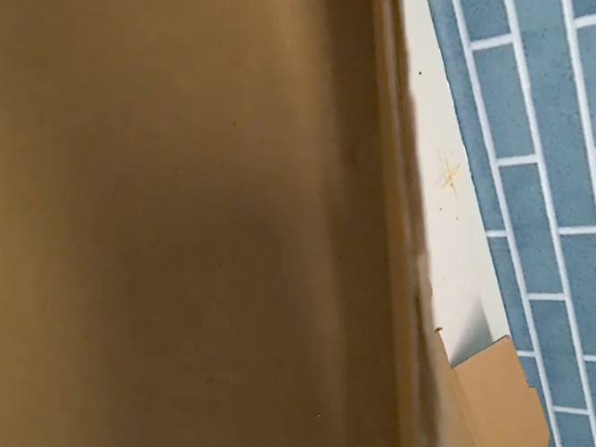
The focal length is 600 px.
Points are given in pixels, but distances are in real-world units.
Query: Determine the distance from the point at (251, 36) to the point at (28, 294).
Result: The Euclidean distance from the point at (251, 36) to the point at (28, 294) measures 6 centimeters.
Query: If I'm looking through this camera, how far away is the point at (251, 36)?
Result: In camera coordinates, the point at (251, 36) has a depth of 11 centimeters.
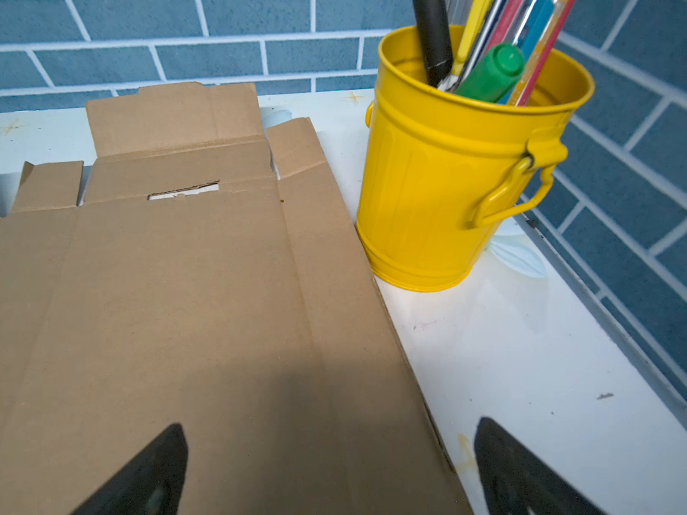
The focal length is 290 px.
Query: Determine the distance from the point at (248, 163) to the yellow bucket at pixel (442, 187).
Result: The Euclidean distance from the point at (248, 163) to the yellow bucket at pixel (442, 187) measures 20 centimeters.
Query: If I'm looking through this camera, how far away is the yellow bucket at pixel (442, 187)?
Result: In camera coordinates, the yellow bucket at pixel (442, 187) has a depth of 14 centimeters.
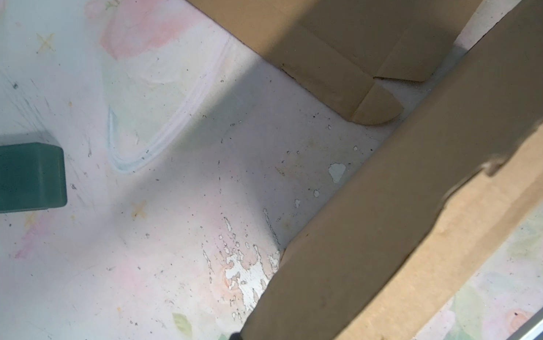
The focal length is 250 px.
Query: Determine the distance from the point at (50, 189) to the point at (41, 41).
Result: The Euclidean distance from the point at (50, 189) to the point at (41, 41) measures 17 centimeters.
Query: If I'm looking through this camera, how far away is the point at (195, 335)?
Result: In camera coordinates, the point at (195, 335) has a depth of 27 centimeters.
